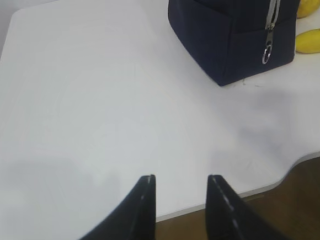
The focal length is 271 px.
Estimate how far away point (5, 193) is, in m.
0.355
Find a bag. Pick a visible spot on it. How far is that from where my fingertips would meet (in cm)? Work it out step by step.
Where the fingertips would meet: at (181, 203), depth ≈ 12.0 cm
Bag: at (233, 36), depth ≈ 35.2 cm
Ahead = object depth - fingertip depth = 35.2 - 12.0 = 23.2 cm
Right of the fingertips ≈ 7.2 cm
Down from the fingertips ≈ -14.8 cm
Straight-line distance = √(ahead² + right² + down²) = √(23.2² + 7.2² + (-14.8)²) = 28.4 cm
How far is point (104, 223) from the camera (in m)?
0.080
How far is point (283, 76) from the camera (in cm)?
42.9
